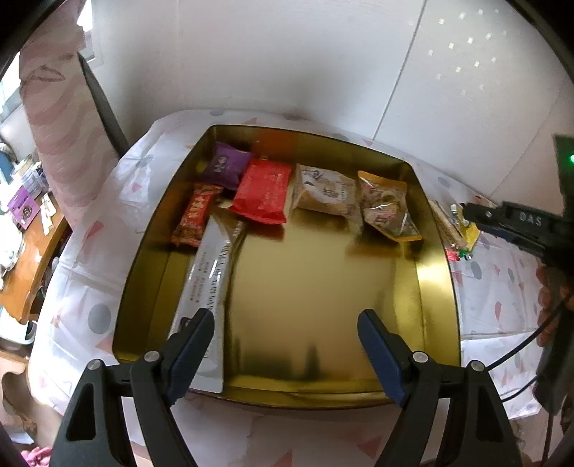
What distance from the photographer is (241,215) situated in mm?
220

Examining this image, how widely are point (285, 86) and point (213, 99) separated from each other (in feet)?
0.46

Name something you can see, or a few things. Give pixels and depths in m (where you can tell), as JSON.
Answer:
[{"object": "long white packet", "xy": [212, 273], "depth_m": 0.171}, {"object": "purple packet", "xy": [226, 166], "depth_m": 0.230}, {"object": "gold tin tray", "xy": [436, 287], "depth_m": 0.187}, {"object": "clear orange-edged packet", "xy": [386, 205]}, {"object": "beige packet", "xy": [325, 194], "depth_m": 0.231}, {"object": "wooden desk", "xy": [32, 259]}]

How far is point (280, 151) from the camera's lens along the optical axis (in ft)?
0.87

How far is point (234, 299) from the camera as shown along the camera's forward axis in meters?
0.19

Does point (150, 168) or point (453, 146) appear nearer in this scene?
point (150, 168)

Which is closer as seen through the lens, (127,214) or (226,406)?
(226,406)

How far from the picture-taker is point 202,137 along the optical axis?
22.0 cm

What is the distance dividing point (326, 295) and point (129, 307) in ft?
0.56

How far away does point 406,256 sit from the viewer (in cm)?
23.6

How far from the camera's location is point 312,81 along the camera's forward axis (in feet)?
0.97

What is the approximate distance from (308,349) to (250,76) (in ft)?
1.37

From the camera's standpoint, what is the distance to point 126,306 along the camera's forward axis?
0.12m

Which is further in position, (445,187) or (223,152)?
(445,187)

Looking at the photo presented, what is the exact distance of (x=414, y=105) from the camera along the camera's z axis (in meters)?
0.29

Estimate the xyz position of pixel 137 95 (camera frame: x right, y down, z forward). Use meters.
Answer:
(-0.323, -0.336, 0.308)

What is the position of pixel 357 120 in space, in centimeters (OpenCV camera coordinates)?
(13.5, -24.2, 34.6)
